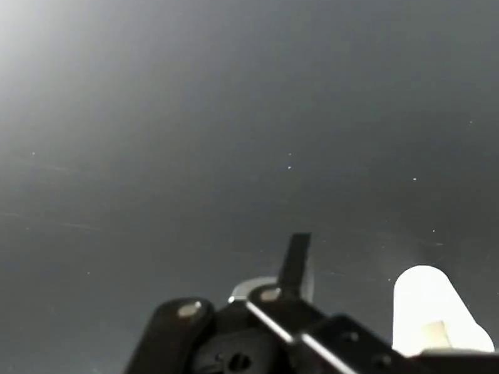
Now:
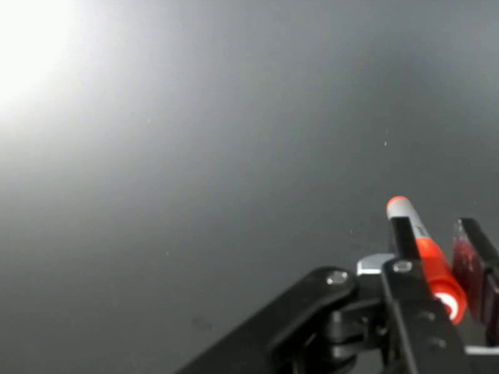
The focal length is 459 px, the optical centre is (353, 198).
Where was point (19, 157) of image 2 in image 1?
out of view
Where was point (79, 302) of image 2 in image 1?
[20, 311]
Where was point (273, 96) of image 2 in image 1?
[160, 116]
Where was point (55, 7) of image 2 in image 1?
out of view
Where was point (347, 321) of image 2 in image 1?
on the gripper
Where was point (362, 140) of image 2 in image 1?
[264, 161]
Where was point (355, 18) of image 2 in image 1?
[243, 17]
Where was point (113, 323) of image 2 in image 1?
[54, 326]
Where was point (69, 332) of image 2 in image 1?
[19, 333]
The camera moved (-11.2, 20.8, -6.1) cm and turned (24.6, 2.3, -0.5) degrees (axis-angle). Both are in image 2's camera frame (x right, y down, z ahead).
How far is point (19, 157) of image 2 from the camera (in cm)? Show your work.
Match in image 1: out of view, so can't triangulate
Depth ≈ 45.0 cm
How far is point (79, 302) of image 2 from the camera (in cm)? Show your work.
Match in image 1: (20, 311)
Lens distortion: small
Without the rotation = (20, 311) rotated by (-24.6, -2.3, 0.5) degrees = (-98, 568)
Shift in y = 568 − 302 = 266 px
Pixels from centre = 568 − 198 = 370 px
Depth = (focal length × move down − pixels from centre × move ahead) / shift = (459 × 20.8 − 370 × (-6.1)) / 266 = (9547.2 − (-2257)) / 266 = 11804.2 / 266 = 44.4 cm
